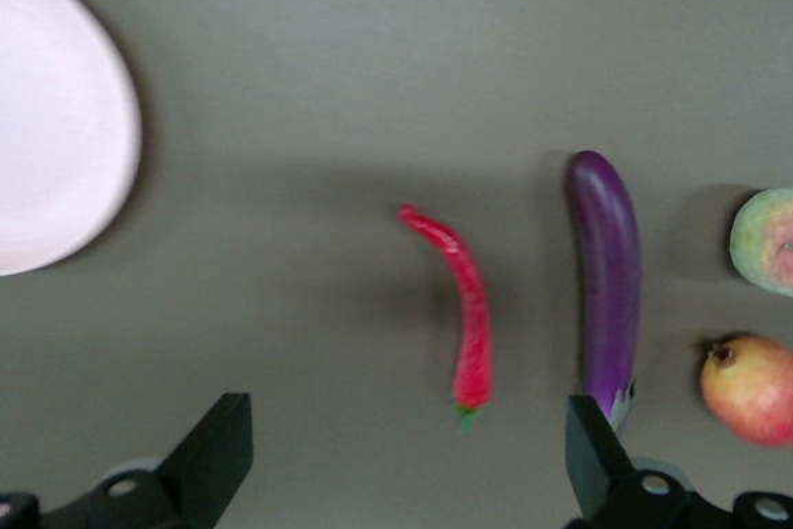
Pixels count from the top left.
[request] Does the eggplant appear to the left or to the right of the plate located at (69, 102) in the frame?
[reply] Right
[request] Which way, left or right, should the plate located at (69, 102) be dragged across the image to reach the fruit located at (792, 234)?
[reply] Right
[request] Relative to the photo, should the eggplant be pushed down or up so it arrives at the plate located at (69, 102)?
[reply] Up
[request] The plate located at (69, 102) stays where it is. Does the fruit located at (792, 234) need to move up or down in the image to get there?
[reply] Up
